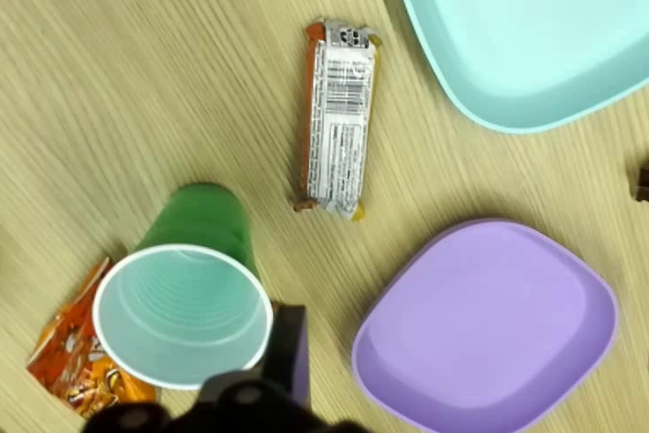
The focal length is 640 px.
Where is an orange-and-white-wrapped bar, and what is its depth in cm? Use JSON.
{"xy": [341, 116], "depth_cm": 39.3}
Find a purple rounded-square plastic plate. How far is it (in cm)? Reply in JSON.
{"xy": [486, 324], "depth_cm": 51.4}
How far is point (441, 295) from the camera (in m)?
0.494
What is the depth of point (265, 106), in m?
0.411
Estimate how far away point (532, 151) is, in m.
0.448
